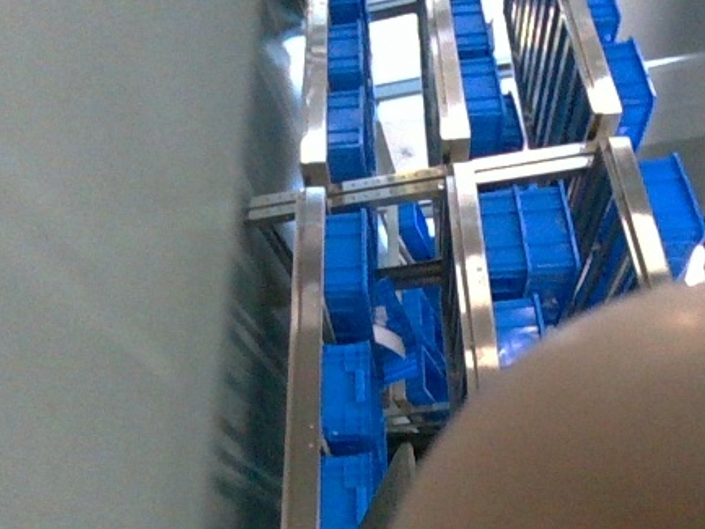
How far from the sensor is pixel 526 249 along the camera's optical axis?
205.5cm

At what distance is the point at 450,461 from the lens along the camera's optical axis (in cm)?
6.9

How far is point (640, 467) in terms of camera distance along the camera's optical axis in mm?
56

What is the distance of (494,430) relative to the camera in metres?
0.066

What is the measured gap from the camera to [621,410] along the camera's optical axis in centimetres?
5.9

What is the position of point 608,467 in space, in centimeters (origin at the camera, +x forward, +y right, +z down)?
(5.7, 2.3, 1.9)

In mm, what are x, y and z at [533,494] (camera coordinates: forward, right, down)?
(59, 17, 22)

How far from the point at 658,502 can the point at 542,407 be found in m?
0.014

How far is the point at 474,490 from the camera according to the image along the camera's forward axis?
2.50 inches

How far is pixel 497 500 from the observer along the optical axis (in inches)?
2.40

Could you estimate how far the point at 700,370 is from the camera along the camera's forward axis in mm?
59

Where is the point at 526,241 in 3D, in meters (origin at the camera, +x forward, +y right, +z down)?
(2.073, 0.559, -0.072)

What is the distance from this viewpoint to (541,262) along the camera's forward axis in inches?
79.04
